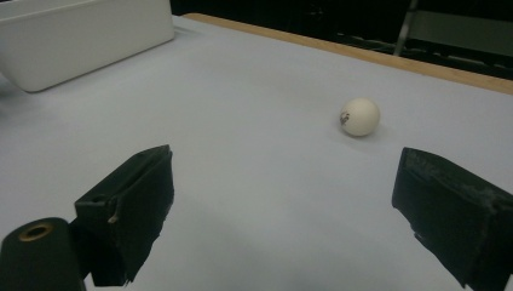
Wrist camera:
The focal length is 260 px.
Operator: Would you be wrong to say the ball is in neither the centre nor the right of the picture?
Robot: Yes
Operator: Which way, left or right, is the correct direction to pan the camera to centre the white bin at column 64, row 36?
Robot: Left
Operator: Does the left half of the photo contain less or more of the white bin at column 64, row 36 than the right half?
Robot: More
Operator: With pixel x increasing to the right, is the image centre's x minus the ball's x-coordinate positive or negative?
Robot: Negative
